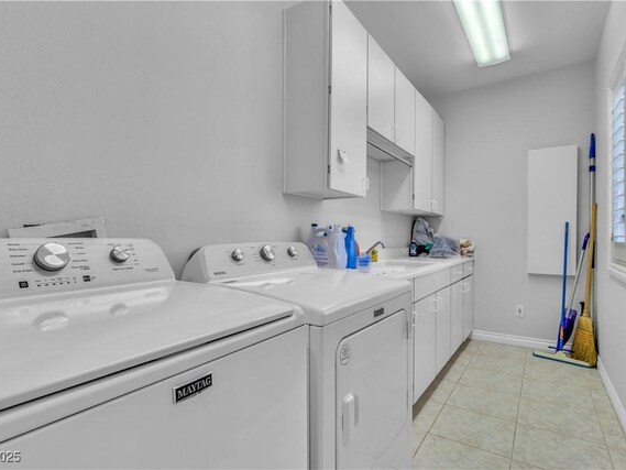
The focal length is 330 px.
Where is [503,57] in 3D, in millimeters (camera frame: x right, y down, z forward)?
(1667, -1552, 2940)

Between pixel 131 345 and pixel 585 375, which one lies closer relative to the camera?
pixel 131 345

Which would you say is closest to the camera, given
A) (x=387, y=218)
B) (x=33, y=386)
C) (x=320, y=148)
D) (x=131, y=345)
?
(x=33, y=386)

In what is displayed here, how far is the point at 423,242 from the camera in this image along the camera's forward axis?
3543mm

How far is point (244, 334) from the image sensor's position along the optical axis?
656mm

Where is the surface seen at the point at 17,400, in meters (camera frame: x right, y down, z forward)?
(-0.33, 0.18, 0.37)

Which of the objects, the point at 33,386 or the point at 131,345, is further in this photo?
the point at 131,345

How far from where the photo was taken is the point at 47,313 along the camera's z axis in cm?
66

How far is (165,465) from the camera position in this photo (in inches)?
20.1

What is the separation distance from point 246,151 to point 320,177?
390mm

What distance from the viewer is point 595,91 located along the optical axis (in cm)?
301

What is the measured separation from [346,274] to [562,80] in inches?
129

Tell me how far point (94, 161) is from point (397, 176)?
96.4 inches

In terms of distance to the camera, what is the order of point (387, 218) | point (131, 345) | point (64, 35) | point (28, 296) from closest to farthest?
1. point (131, 345)
2. point (28, 296)
3. point (64, 35)
4. point (387, 218)

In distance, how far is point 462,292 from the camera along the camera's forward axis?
3.12m

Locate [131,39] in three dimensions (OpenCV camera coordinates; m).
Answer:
(-0.64, -0.69, 1.18)

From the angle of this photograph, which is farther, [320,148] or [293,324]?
[320,148]

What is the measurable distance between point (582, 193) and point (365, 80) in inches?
99.0

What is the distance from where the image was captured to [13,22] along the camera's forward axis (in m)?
0.92

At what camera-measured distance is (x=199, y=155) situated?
1.40 metres

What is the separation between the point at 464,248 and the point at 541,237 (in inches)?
27.1

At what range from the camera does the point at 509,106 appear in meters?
3.45

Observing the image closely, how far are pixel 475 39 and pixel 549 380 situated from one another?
2699 millimetres
